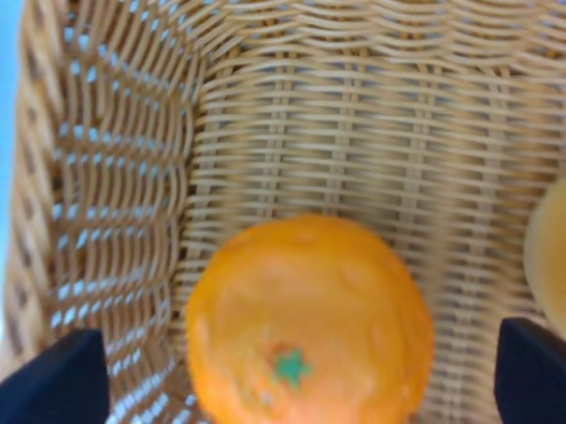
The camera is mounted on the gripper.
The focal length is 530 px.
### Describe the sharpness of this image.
Soft and slightly blurry

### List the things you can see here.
A woven basket, a round orange fruit with a green stem spot, part of a pale yellow object, and two dark gripper tips.

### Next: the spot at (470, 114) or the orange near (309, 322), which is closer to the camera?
orange near (309, 322)

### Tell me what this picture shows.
A shiny orange fruit, real or fake, lies in a wicker basket between the dark tips of a gripper, with a pale yellow object partly visible at the right edge.

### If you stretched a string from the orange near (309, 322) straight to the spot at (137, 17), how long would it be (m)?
0.099

